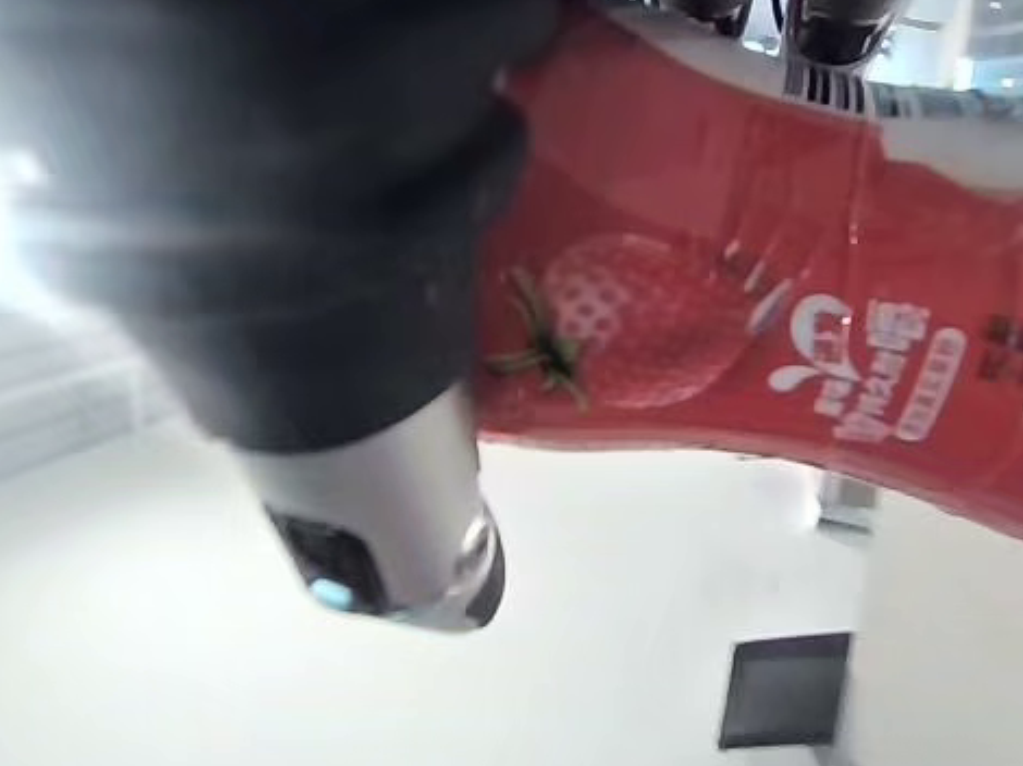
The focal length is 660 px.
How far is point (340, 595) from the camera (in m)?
0.077
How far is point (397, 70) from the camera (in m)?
0.052
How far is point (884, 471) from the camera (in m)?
0.085
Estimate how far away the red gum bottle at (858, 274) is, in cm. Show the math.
True size ≈ 4.9 cm
Edges: (823, 465), (893, 87)
Apparent size = √((893 - 823)² + (465 - 87)²) = 384 px
Depth = focal length · true size / apparent size = 660 · 4.9 / 384 = 8.4 cm
